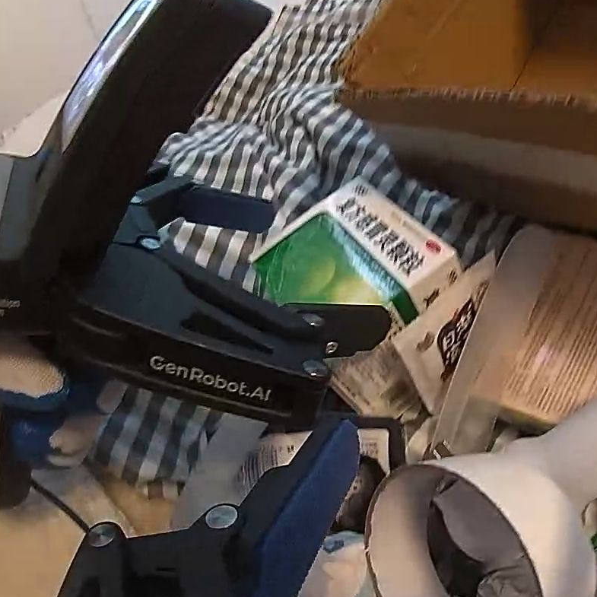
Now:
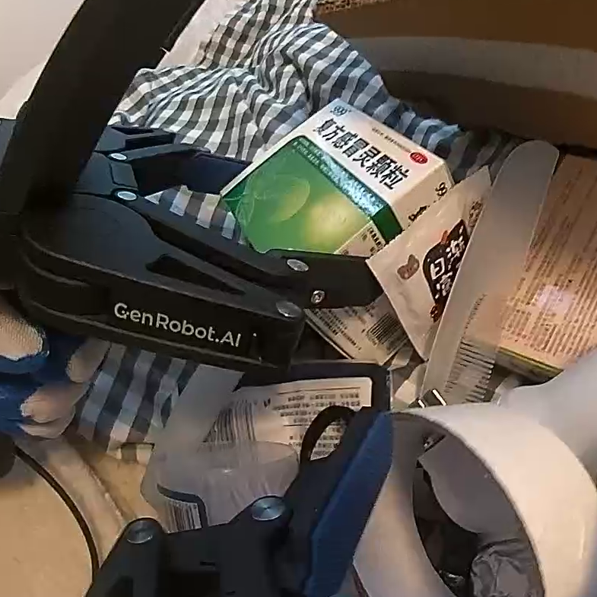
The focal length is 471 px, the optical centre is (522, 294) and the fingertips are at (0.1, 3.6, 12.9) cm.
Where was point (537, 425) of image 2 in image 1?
[534, 471]
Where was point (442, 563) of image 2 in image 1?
[452, 587]
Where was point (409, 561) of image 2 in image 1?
[423, 585]
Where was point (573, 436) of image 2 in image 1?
[564, 480]
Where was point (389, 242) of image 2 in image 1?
[409, 323]
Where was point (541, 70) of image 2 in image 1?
[536, 166]
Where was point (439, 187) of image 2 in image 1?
[450, 273]
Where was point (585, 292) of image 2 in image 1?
[574, 357]
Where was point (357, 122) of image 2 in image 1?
[377, 205]
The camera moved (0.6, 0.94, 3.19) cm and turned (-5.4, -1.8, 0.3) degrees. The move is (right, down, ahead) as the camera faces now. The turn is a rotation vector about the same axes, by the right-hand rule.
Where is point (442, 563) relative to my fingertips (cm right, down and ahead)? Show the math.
Same point in image 1: (452, 587)
Lens distortion: too large to triangulate
Depth by eye ~ 14.0 cm
Right of the camera ~ -2.7 cm
Down from the camera ~ 9.2 cm
Offset = (right, down, depth) - fingertips = (-2.7, 9.2, 14.0) - (0.1, 3.6, 12.9) = (-2.8, 5.6, 1.1) cm
Between the fingers? no
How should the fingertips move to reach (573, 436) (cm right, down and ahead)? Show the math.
Same point in image 1: (564, 480)
Lens distortion: small
With the camera's turn undone = (564, 480) rotated by (5.4, 1.8, -0.3) degrees = (578, 431)
Parallax in x = 578 - 573 = 5 px, too small to triangulate
Depth by eye ~ 13.2 cm
Right of the camera = (x - centre x) * depth / focal length = (573 - 522) * 13.2 / 471 = 1.4 cm
Down from the camera = (y - centre y) * depth / focal length = (436 - 294) * 13.2 / 471 = 4.0 cm
Offset = (right, down, depth) - fingertips = (1.4, 4.0, 13.2) - (0.1, 3.6, 12.9) = (1.3, 0.4, 0.3) cm
Between the fingers? yes
